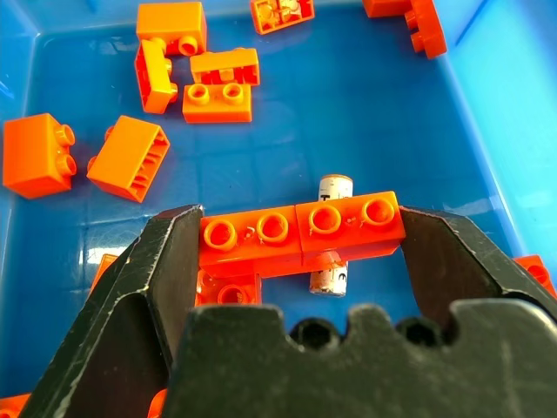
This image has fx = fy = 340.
**how far away is point (273,31) from the camera in this shot
Reply in plain English.**
Point (273,31) sits about 181 millimeters away.

**Where in the image can you see the battery?**
(336,188)

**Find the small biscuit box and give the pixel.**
There isn't a small biscuit box in this view.

**If I drew a straight line from point (492,151) to point (50,377), how long would it be? Reply in plain English.**
My estimate is 171 millimeters.

